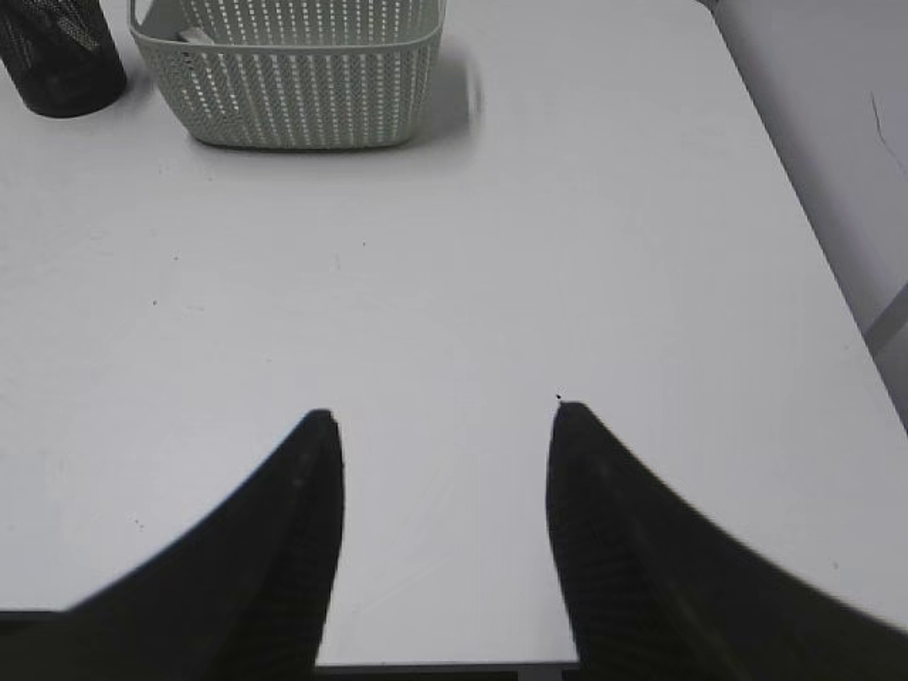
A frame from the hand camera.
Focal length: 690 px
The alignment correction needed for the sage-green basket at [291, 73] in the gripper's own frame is 3.7 in to the left and 1.1 in up.
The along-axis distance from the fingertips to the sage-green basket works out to 14.7 in.
